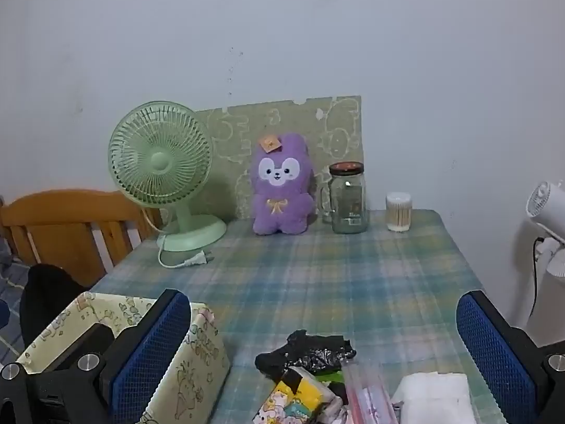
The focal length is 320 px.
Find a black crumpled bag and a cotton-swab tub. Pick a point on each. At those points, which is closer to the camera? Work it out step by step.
Black crumpled bag: pixel (307, 351), depth ≈ 30.3 cm
Cotton-swab tub: pixel (397, 212), depth ≈ 64.9 cm
Depths: 30.3 < 64.9
Closer: black crumpled bag
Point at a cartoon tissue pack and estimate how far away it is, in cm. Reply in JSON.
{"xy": [292, 408], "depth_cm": 23.5}
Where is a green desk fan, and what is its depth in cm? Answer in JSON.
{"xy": [162, 177], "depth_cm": 55.5}
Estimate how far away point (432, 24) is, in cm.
62.5
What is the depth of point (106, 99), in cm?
70.3
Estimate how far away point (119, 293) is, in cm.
48.7
